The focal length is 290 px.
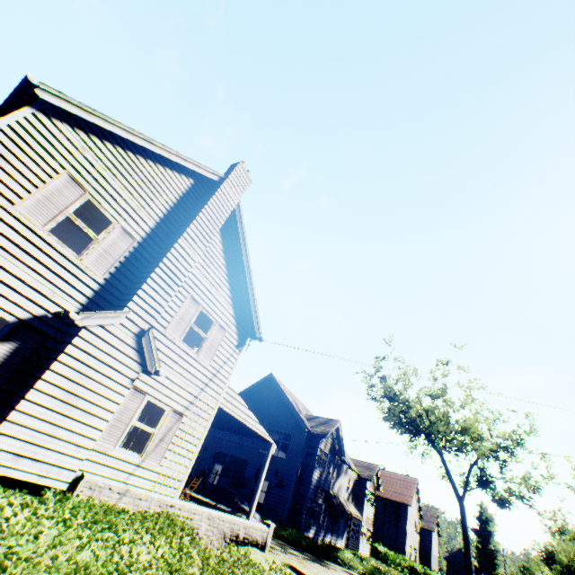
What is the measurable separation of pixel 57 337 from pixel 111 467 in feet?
12.9

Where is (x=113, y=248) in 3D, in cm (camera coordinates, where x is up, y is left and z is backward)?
(114, 505, -835)

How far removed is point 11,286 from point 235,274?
7.51 metres

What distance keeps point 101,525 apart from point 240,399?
6.27m

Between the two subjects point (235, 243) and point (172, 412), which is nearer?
point (172, 412)

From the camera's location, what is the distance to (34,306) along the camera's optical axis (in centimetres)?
675

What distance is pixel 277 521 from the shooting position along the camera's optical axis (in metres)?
20.9

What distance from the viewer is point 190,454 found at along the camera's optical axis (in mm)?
10141

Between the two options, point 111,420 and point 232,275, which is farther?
point 232,275

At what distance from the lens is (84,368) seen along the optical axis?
7.02 meters

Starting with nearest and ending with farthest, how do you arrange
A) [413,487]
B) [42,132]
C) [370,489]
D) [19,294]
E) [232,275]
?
[19,294], [42,132], [232,275], [370,489], [413,487]

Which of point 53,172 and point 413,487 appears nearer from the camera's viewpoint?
point 53,172

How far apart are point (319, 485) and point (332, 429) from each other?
426cm

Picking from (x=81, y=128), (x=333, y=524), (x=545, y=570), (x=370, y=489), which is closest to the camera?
(x=81, y=128)

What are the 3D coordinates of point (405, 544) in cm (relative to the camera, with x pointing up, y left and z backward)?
(-3368, -1551, -3775)

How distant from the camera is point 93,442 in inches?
279

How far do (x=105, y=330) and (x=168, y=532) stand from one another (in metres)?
5.94

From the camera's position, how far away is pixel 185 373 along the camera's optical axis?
1021cm

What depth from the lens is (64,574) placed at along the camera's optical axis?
16.2 ft

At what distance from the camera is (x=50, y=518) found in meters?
5.96

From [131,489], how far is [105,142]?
10.00m

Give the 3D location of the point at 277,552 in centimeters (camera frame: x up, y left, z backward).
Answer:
(-1254, 49, -1358)

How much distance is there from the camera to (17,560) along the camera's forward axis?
4730 mm
